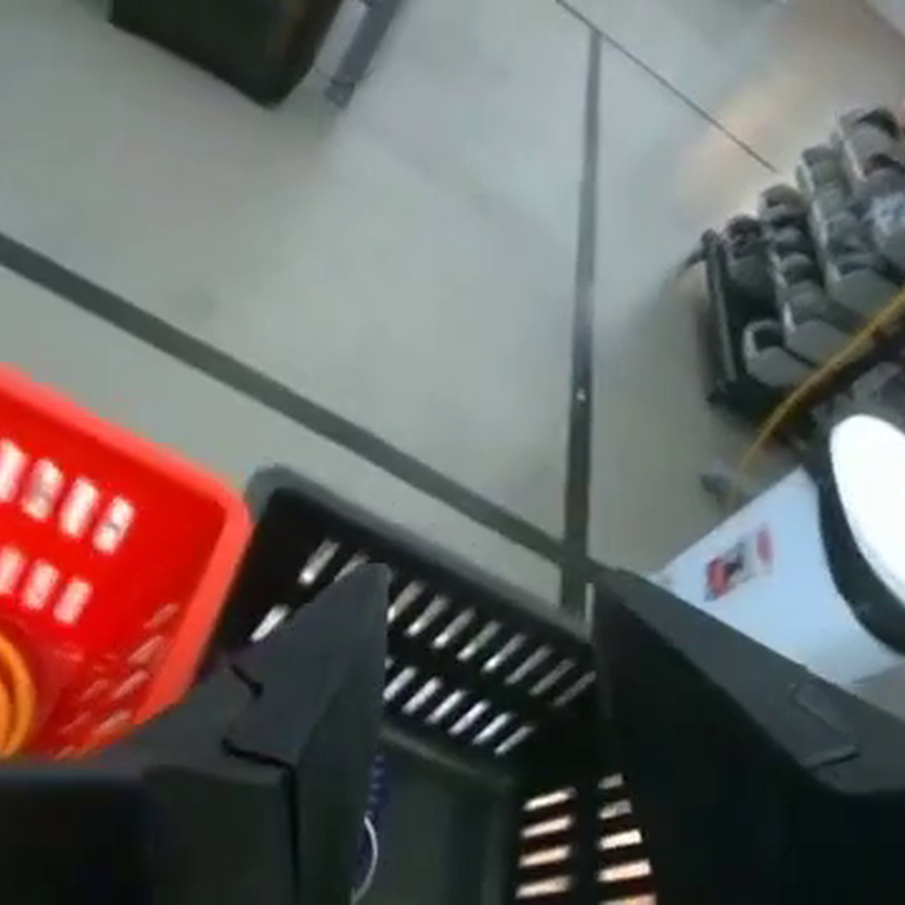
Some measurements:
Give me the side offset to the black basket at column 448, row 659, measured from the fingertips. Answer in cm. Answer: Left: 0.6 cm
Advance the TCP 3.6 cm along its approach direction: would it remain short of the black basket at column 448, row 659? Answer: Yes
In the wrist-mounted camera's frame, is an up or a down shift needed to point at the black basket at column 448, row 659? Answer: Down
